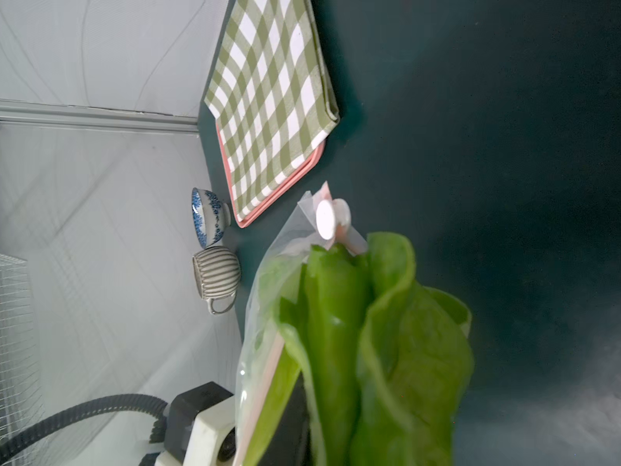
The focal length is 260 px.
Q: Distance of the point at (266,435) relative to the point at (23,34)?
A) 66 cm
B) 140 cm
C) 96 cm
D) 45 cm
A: A) 66 cm
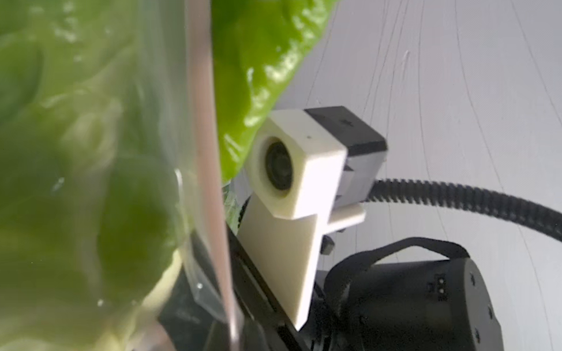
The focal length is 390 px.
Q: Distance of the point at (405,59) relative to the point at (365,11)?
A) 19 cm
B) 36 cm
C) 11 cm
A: C) 11 cm
